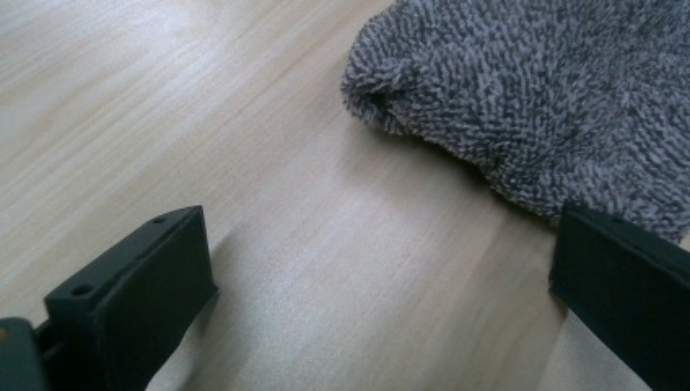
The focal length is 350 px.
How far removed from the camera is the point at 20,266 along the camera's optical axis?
10.1 cm

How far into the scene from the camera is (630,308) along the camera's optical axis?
2.64 inches

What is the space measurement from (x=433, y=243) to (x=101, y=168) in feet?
0.358

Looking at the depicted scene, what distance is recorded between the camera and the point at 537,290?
0.100m

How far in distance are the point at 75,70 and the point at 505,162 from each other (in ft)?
0.509

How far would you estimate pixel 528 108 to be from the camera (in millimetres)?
87

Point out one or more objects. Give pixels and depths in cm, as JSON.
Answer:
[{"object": "cloth", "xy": [554, 105], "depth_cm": 8.9}]

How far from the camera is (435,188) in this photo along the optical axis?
11.4 cm

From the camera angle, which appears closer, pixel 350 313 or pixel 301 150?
pixel 350 313

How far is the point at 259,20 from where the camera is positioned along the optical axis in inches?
5.79

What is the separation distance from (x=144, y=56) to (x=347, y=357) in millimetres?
133

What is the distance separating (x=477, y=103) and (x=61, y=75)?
0.149 m

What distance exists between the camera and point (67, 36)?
141 mm

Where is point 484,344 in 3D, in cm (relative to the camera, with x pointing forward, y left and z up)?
(9.4, -3.7, -4.0)

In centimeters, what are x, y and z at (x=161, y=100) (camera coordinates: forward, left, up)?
(12.8, 6.7, 3.5)

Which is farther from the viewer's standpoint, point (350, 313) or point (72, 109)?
point (72, 109)

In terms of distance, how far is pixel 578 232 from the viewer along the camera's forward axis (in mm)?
77

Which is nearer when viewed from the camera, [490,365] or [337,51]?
[490,365]
